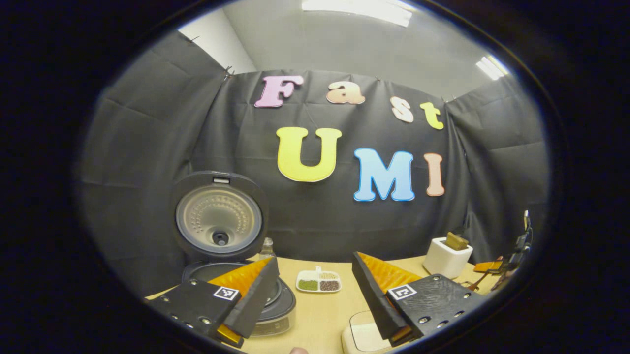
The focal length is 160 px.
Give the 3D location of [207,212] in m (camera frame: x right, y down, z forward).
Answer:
(-0.251, 0.087, 0.297)

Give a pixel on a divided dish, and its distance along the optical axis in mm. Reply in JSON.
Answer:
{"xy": [319, 284], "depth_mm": 467}

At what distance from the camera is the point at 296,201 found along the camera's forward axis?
0.792 m

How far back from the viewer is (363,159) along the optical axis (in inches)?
32.19

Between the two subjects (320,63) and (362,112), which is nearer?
(362,112)

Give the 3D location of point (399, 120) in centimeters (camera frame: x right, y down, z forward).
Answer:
(53.7, -42.5, 83.8)

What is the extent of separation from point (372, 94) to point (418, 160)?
0.573 m

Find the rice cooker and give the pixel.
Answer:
(283, 307)

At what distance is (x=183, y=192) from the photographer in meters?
0.234

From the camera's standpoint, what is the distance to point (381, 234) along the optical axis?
77.6cm

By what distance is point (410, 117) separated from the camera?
846 millimetres

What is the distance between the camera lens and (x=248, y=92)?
2.951ft

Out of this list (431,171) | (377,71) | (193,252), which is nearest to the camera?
(193,252)

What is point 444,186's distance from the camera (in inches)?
31.10

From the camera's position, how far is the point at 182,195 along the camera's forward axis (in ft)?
0.772

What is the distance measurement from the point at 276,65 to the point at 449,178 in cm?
312.7

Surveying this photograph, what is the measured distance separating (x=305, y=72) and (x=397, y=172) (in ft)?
3.459

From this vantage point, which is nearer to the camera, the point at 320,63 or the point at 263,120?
the point at 263,120

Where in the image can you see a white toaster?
[447, 257]

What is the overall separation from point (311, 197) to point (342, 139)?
405 millimetres
